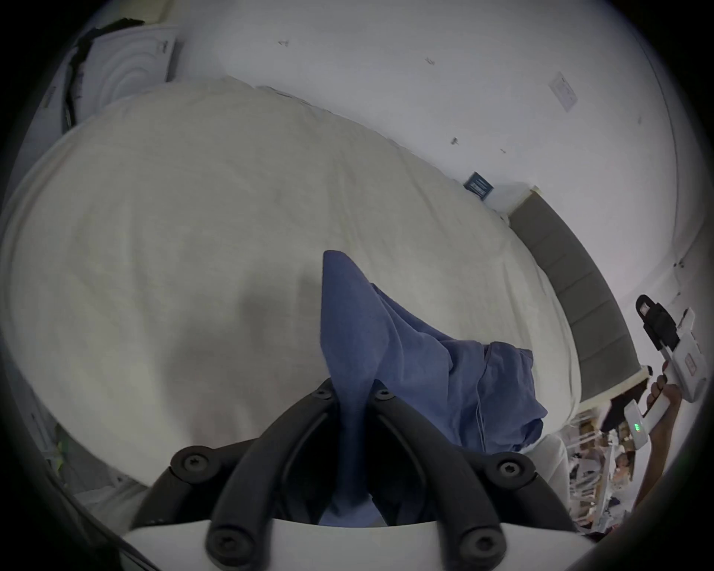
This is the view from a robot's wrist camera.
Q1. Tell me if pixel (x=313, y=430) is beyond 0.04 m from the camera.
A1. yes

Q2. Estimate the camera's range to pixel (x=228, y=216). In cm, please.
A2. 20.0 cm

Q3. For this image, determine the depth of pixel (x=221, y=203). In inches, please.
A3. 8.0 in

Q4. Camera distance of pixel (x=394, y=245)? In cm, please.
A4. 30.8 cm

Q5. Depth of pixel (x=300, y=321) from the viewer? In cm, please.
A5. 18.2 cm

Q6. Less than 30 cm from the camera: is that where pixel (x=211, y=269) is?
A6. yes

